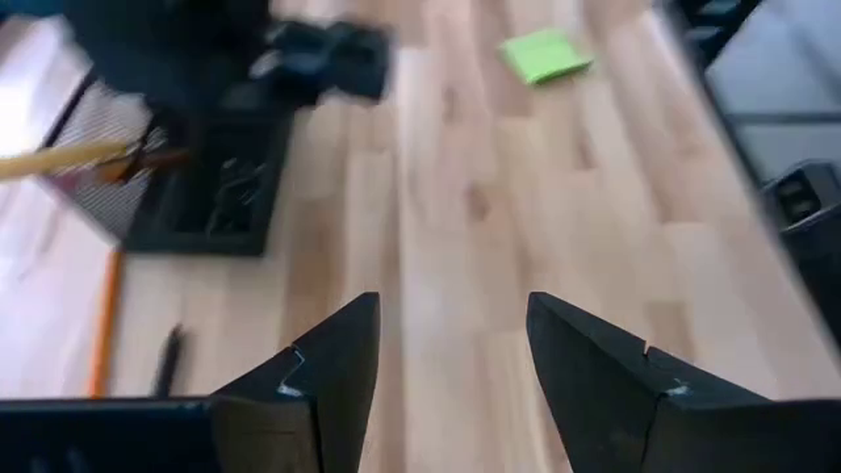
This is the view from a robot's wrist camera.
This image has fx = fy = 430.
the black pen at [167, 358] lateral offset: 18.5 centimetres left
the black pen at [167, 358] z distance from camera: 28.7 centimetres
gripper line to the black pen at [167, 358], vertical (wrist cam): 11.8 centimetres down
